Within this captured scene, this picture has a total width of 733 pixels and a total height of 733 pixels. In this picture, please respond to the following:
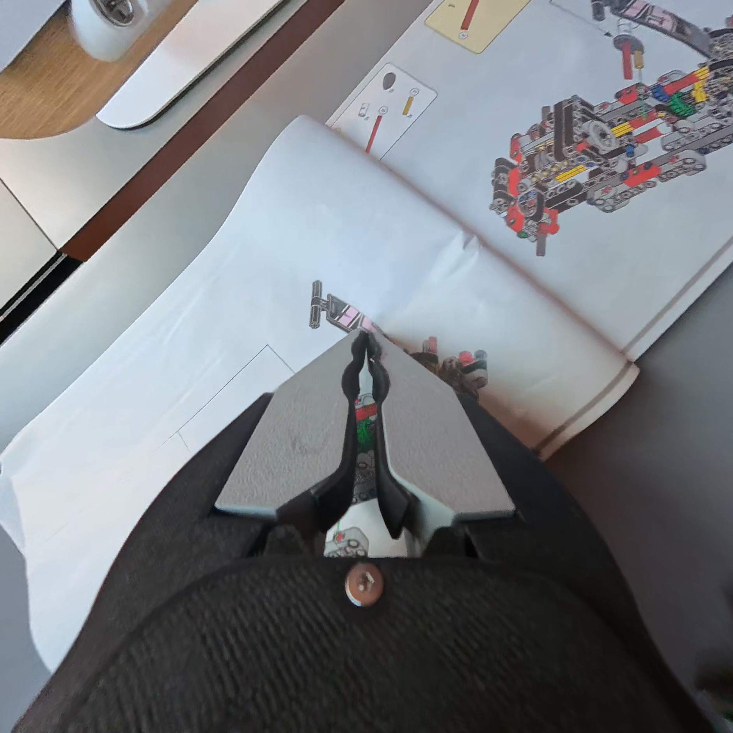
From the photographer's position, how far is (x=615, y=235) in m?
0.141

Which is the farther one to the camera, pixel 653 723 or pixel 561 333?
pixel 561 333

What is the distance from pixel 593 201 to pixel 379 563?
17.6 cm

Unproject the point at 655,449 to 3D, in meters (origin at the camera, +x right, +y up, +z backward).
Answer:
(0.121, -0.035, -0.131)

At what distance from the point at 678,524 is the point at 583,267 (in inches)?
4.44

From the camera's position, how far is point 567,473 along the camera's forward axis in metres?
0.135

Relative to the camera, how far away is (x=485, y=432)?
0.082 m

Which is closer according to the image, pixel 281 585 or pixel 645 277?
pixel 281 585

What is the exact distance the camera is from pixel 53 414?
0.171m

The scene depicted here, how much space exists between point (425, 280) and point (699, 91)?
0.506 ft

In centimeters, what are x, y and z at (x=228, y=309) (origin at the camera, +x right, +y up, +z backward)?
(-6.5, 2.7, -14.9)

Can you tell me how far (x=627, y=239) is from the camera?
14.0cm

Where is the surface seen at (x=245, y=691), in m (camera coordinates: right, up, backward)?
(-0.015, -0.041, -0.040)

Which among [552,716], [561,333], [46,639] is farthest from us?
[46,639]

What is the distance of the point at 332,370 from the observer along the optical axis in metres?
0.106

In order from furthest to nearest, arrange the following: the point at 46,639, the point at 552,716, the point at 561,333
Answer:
the point at 46,639
the point at 561,333
the point at 552,716

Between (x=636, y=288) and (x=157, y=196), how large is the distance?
10.05 inches

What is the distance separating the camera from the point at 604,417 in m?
0.135

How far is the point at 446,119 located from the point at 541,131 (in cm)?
4.7

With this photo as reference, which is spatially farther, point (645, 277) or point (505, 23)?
point (505, 23)

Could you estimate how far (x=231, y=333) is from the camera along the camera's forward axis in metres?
0.147

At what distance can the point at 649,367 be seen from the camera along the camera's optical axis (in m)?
0.135

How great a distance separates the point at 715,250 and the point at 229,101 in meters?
0.262
